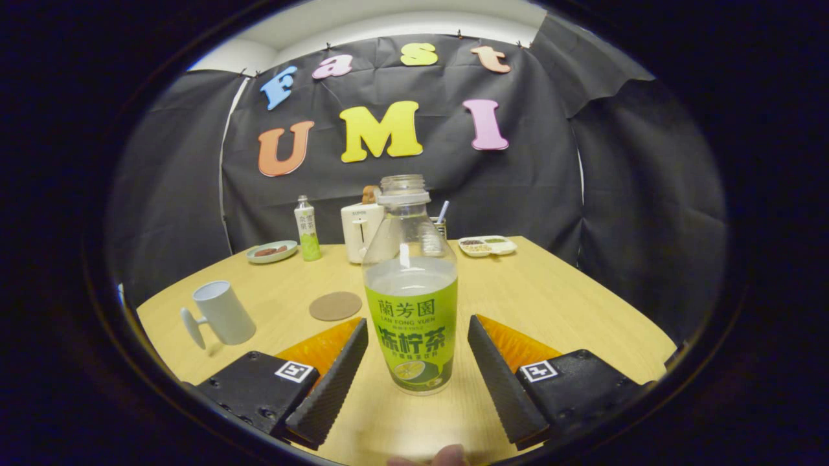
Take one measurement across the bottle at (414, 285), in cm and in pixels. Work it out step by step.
Physical size ≈ 5.8 cm
Endpoints: (364, 285), (456, 285)
Size in the image = 456 - 364 = 92 px
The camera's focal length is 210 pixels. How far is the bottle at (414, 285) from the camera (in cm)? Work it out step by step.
Depth = focal length × physical size / size in the image = 210 × 5.8 / 92 = 13.2 cm
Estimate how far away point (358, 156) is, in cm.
74.5
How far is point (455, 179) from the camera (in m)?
0.766
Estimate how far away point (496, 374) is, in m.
0.078
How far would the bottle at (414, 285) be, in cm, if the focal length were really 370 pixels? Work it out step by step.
Depth = focal length × physical size / size in the image = 370 × 5.8 / 92 = 23.3 cm
